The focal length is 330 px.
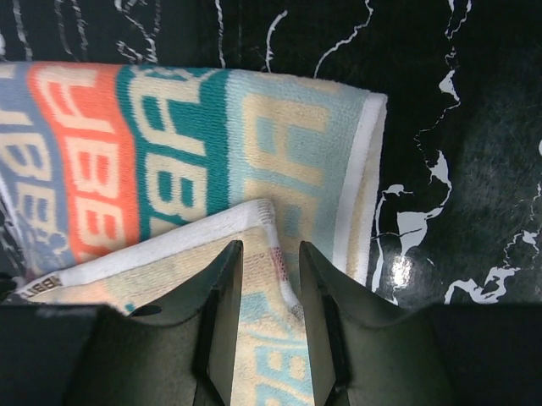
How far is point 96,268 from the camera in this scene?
8.34 inches

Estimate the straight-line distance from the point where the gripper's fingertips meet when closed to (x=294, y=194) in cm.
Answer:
2.9

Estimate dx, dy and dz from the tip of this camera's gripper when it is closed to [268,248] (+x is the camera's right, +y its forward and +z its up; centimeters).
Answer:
(-0.1, 1.1, -0.1)

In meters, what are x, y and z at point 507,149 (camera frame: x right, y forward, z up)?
(0.092, 0.130, 0.023)

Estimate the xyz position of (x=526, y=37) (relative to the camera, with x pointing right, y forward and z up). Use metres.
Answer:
(0.090, 0.117, 0.060)

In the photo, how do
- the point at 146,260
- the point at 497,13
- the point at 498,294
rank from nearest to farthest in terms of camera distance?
the point at 497,13 < the point at 498,294 < the point at 146,260

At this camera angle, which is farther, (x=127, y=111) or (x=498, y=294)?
(x=127, y=111)

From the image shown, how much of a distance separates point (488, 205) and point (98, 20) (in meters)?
0.216

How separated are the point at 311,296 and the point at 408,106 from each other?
0.294 ft

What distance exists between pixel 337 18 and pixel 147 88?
93 millimetres

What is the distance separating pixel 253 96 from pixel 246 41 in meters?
0.030

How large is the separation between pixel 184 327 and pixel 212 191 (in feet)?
0.401

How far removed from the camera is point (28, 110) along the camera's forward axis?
195 millimetres

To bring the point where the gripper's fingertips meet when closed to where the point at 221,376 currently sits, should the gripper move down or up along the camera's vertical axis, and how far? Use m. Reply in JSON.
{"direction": "down", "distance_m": 0.028}

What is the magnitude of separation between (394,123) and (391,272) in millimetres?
72

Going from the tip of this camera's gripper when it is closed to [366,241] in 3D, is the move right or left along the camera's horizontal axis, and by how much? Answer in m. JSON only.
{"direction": "right", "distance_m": 0.045}

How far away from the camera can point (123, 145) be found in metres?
0.185

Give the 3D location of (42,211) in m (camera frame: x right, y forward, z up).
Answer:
(-0.164, 0.232, -0.004)

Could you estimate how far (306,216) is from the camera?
0.525 ft

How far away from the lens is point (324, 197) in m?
0.152

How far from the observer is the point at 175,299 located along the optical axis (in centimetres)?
8.3

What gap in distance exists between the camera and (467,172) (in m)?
0.137

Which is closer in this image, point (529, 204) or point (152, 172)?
point (529, 204)

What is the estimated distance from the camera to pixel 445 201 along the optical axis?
0.144m

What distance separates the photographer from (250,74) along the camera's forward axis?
146mm

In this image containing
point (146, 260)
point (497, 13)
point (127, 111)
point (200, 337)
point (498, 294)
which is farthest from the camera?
point (146, 260)

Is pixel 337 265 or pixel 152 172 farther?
pixel 152 172
